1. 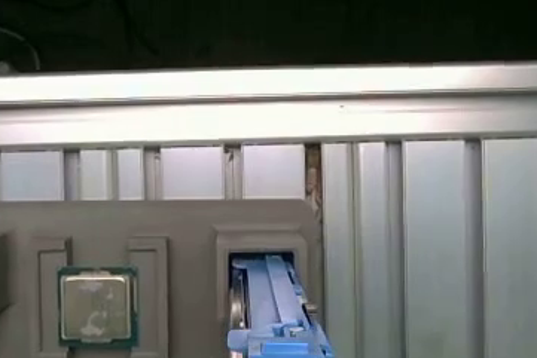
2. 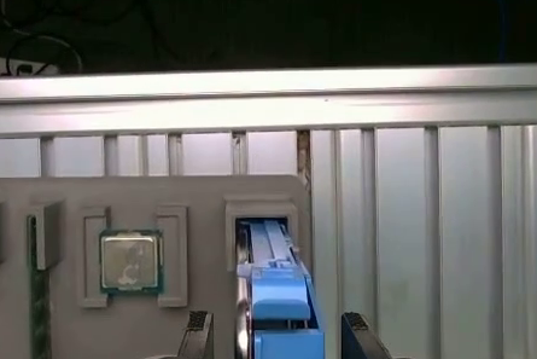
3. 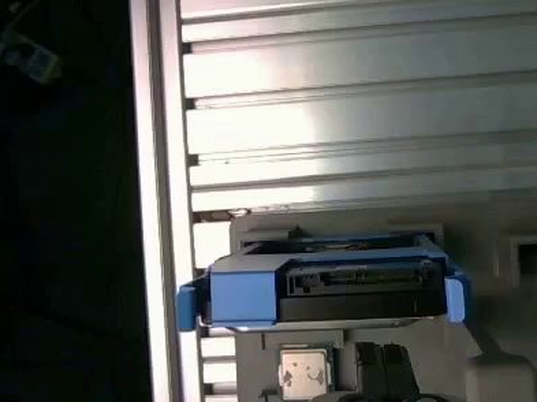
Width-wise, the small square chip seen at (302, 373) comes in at 1.4 in.
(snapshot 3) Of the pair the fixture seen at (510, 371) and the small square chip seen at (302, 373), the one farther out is the small square chip.
